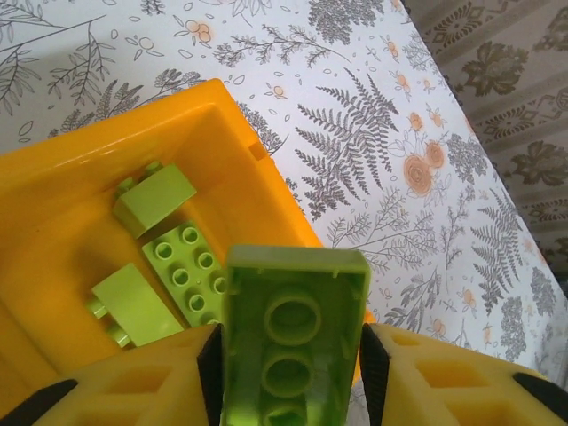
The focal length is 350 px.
[request] Compared with the light green lego near (125, 296), does the green brick near (295, 302) need the focus ring turned more toward infinity?
A. no
B. yes
[reply] A. no
[request] With x counting up from the image's left edge, would assigning the light green lego near (125, 296)'s x to the green brick near (295, 302) by mistake give an x that is too large or too small?
A. too large
B. too small
[reply] B. too small
[request] If a fog effect that thickens with distance were added to this image, which of the light green lego near (125, 296) or the green brick near (295, 302) would stay more clearly visible?
A. the light green lego
B. the green brick
[reply] B. the green brick
